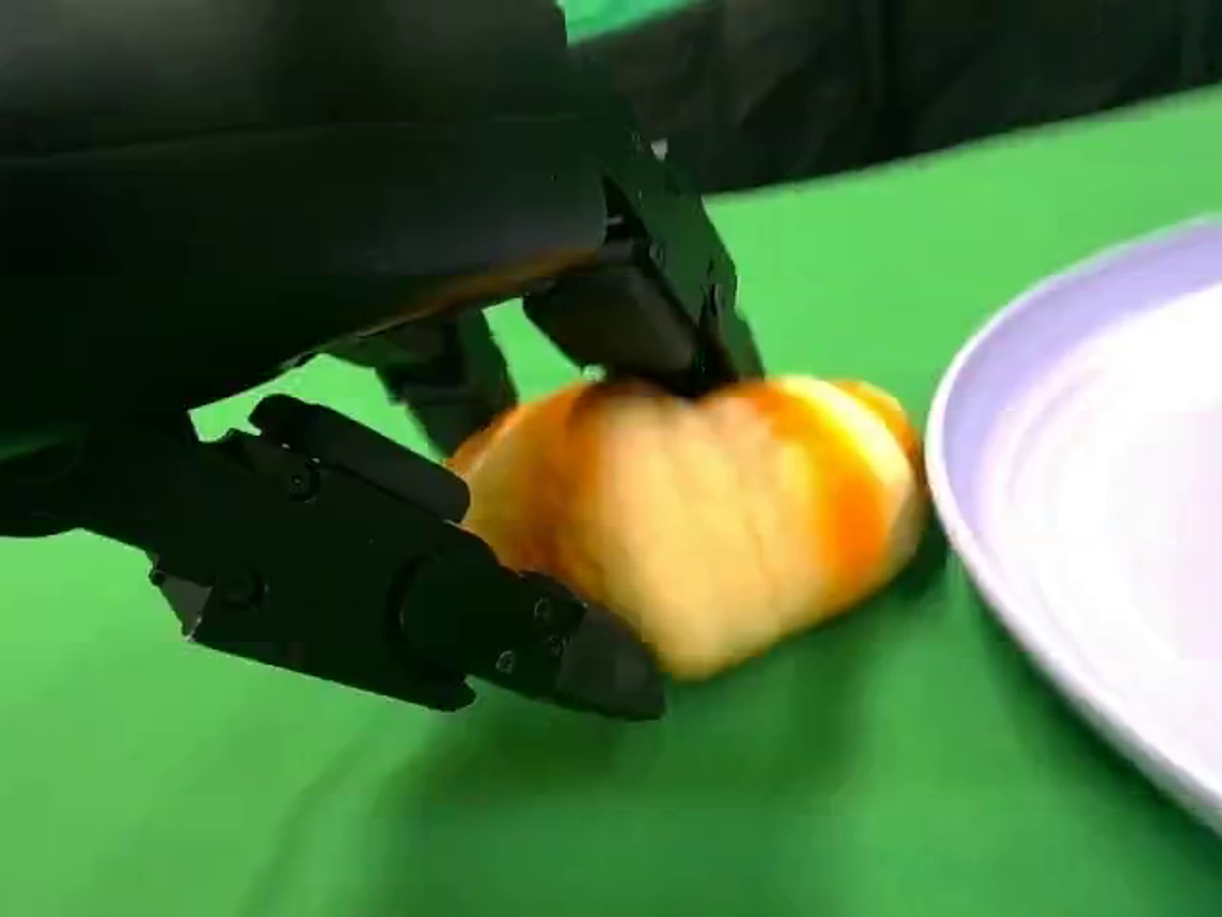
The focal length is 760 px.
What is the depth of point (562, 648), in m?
0.12
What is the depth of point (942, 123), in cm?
71.6
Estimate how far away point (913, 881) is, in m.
0.10
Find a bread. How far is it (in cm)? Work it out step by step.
Pixel: (707, 518)
Endpoints: (684, 400), (694, 678)
Size in the image = sqrt((694 - 684)^2 + (678 - 400)^2) = 278 px
Physical size ≈ 5.1 cm
Distance = focal length * physical size / size in the image = 760 * 5.1 / 278 = 13.9 cm
